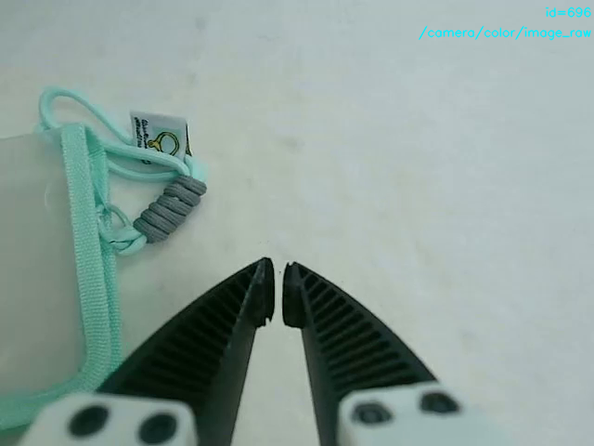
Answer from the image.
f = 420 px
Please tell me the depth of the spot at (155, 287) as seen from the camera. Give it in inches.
8.3 inches
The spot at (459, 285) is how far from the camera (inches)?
8.5 inches
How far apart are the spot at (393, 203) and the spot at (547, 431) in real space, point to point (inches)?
5.1 inches
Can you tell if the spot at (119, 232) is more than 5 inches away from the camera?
Yep
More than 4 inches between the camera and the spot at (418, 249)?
Yep
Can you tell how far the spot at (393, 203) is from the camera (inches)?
9.1 inches
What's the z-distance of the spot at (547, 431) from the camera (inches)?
7.5 inches
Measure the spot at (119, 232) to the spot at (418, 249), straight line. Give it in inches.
6.1 inches
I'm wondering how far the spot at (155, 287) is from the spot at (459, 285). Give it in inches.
6.1 inches
